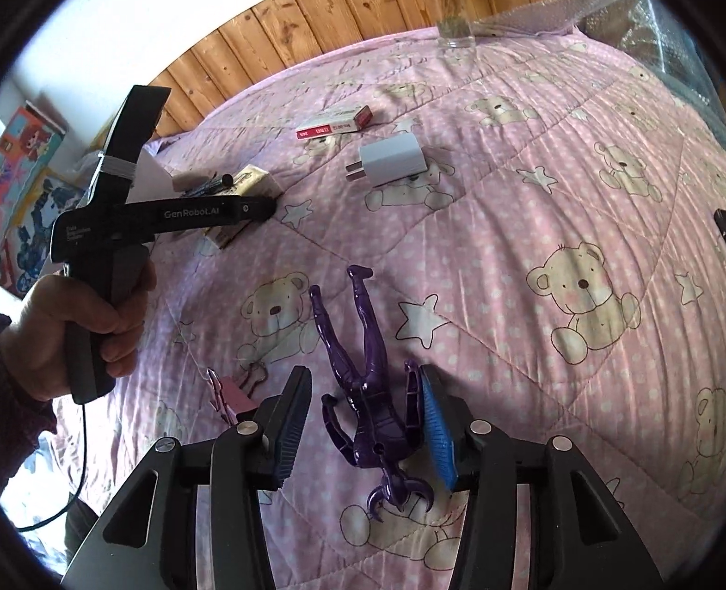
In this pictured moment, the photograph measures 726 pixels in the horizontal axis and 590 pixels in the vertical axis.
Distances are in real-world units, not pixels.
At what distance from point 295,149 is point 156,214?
0.18 m

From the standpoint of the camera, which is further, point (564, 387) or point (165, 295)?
point (165, 295)

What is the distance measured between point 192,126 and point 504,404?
88.4 cm

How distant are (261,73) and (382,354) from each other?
0.68 m

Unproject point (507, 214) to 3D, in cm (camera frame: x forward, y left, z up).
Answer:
(14.5, -8.3, 4.7)

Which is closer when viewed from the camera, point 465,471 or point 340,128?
point 465,471

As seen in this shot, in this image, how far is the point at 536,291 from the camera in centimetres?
11.9

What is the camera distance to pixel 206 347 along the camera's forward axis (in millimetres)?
175

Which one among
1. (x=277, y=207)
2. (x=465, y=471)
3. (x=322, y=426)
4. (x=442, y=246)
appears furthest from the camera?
(x=277, y=207)

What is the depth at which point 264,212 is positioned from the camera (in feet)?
0.69

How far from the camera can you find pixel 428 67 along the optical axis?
0.942 feet

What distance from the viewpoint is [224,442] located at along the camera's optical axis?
2.57 inches

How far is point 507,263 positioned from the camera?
0.13 meters

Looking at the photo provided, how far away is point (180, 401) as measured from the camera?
16.1cm

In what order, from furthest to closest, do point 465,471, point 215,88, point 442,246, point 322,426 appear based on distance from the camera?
point 215,88 > point 442,246 > point 322,426 > point 465,471

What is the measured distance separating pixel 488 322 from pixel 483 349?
13 mm

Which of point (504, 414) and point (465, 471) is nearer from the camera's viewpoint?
point (465, 471)

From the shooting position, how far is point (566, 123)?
165 millimetres

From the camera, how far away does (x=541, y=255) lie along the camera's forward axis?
0.13 m

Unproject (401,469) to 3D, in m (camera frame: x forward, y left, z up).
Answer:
(0.097, -0.015, -0.069)

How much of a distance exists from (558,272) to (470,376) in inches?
2.76

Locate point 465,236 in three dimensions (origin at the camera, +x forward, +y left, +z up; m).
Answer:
(0.147, -0.056, 0.032)

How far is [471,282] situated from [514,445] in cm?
8.2
